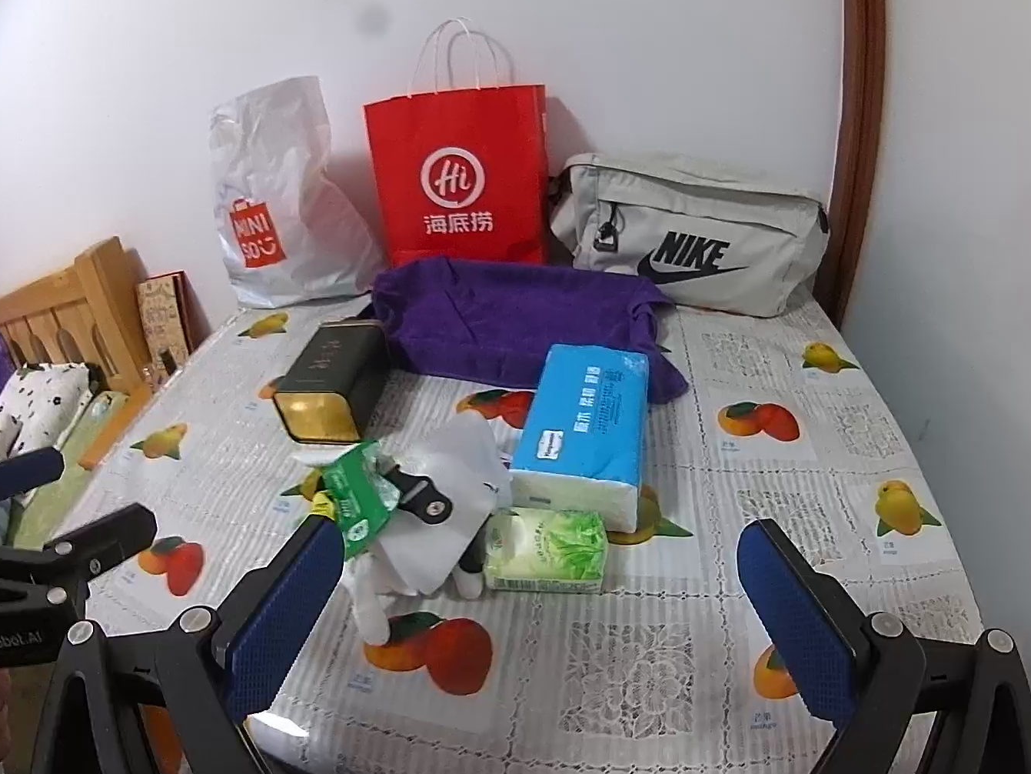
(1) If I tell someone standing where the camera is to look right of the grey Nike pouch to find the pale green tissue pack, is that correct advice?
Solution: no
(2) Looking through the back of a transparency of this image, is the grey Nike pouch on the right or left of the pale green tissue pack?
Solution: left
